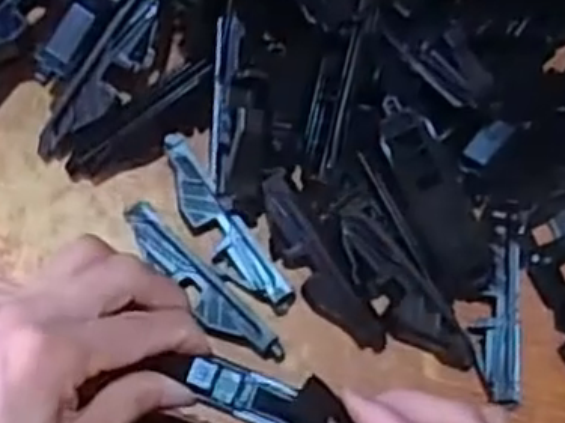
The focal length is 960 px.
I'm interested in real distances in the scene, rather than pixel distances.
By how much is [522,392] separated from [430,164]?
0.101m

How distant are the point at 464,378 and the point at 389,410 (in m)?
0.051

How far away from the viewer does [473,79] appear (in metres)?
0.375

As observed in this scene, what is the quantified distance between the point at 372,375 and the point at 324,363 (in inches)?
0.80

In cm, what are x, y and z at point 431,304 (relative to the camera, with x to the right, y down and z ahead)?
(5.8, 3.7, 38.1)

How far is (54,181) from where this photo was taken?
0.389 meters

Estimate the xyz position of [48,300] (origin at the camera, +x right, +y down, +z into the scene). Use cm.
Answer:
(-8.2, 3.1, 33.1)

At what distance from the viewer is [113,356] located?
0.329 m

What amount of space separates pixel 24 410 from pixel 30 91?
14.9 cm

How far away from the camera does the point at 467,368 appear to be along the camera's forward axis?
38.6 centimetres

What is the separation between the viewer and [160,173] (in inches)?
15.69

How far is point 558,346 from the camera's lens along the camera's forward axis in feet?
1.328

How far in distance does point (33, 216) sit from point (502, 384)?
0.650 ft

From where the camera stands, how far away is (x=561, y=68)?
432mm

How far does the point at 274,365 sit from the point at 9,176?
0.132 m

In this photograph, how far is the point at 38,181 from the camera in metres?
0.388

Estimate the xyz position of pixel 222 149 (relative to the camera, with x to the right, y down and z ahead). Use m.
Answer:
(-0.024, -0.024, 0.372)

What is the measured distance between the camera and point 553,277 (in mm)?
408
